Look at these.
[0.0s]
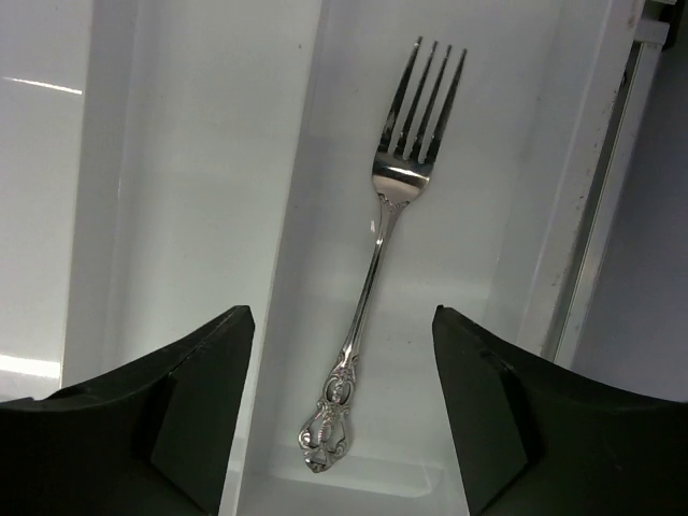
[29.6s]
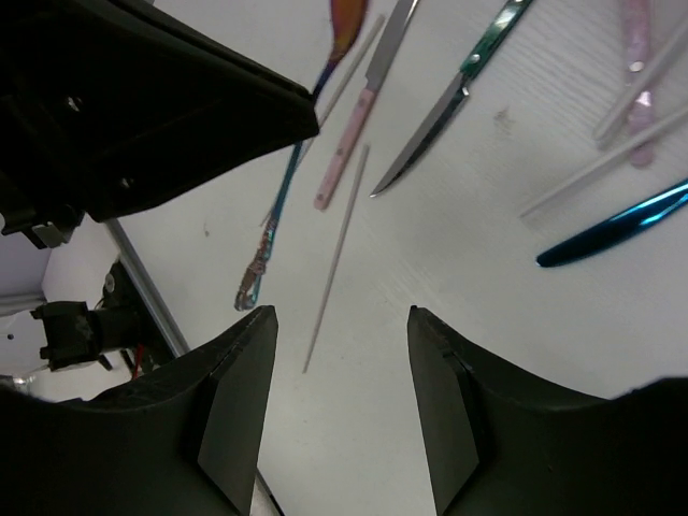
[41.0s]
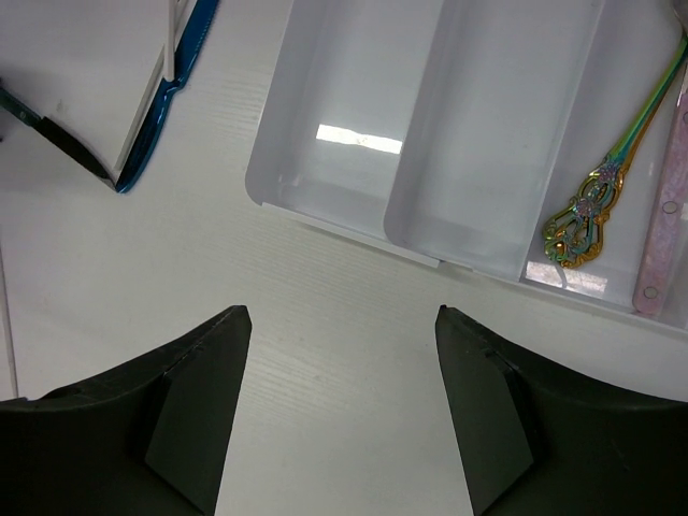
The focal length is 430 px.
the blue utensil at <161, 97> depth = 341 mm.
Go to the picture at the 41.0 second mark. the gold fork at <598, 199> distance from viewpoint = 238 mm.
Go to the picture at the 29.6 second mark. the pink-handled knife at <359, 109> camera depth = 369 mm.
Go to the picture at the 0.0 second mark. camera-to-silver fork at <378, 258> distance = 198 mm.
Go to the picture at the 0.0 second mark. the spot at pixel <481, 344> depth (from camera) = 102 mm.
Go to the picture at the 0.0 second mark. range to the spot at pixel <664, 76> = 200 mm.
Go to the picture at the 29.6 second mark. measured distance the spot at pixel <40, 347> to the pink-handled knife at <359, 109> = 459 mm.
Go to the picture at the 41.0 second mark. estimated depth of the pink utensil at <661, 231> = 227 mm.
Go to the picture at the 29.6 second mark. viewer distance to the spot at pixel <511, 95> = 298 mm.
